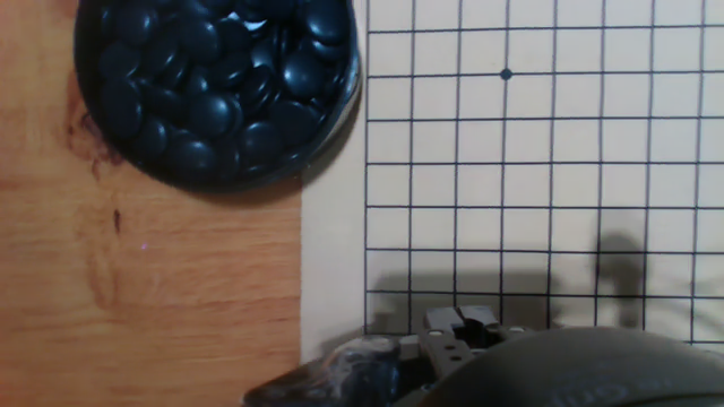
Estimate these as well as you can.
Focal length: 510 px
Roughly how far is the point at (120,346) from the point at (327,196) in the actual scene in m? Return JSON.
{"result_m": 0.145}
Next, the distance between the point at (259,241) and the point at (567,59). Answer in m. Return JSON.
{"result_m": 0.186}
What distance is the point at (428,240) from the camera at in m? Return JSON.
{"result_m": 0.270}
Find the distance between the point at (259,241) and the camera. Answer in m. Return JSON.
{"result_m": 0.279}
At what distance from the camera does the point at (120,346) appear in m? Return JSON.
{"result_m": 0.289}
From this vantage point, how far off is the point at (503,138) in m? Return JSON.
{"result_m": 0.264}
